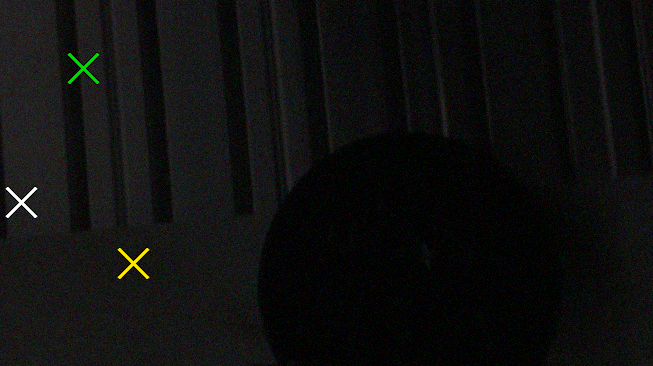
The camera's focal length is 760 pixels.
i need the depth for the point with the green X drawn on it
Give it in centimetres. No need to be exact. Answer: 38
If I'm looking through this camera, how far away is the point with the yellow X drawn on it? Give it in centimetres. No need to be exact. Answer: 37
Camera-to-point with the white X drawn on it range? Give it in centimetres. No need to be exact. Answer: 37
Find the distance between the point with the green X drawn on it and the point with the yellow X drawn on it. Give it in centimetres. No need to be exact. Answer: 10
